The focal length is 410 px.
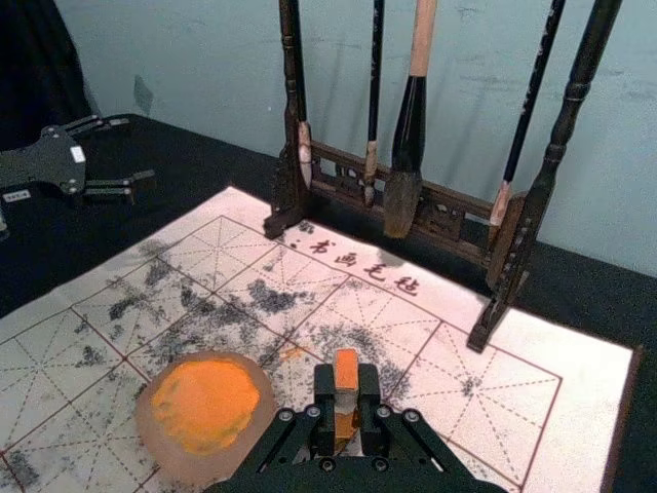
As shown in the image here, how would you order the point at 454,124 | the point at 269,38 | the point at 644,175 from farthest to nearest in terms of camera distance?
1. the point at 269,38
2. the point at 454,124
3. the point at 644,175

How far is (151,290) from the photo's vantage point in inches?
16.15

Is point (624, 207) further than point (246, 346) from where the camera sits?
Yes

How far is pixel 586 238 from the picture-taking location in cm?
41.1

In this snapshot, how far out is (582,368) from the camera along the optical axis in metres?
0.316

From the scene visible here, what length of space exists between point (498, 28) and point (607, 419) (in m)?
0.333

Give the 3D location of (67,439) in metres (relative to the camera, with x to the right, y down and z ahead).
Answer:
(-0.188, 0.140, 0.291)

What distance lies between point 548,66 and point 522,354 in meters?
0.254

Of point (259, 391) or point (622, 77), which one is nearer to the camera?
point (259, 391)

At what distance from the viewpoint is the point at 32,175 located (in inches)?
13.26

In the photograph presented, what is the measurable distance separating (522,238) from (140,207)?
45.4 centimetres

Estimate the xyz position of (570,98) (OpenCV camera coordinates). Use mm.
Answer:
(147, -90, 241)

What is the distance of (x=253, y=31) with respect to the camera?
1.731 feet

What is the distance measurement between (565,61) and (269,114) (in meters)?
0.380

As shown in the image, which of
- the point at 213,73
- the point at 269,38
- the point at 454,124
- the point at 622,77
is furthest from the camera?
the point at 213,73

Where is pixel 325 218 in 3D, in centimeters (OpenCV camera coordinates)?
(0.0, -3.5, 49.1)

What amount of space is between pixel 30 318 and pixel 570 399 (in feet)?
1.549

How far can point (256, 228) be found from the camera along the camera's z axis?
484 mm

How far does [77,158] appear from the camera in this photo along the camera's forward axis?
0.356 meters

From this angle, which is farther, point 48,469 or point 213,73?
point 213,73

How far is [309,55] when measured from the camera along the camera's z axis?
0.498 m

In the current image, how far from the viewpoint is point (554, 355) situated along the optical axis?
0.326 meters

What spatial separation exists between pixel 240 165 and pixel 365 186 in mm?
290
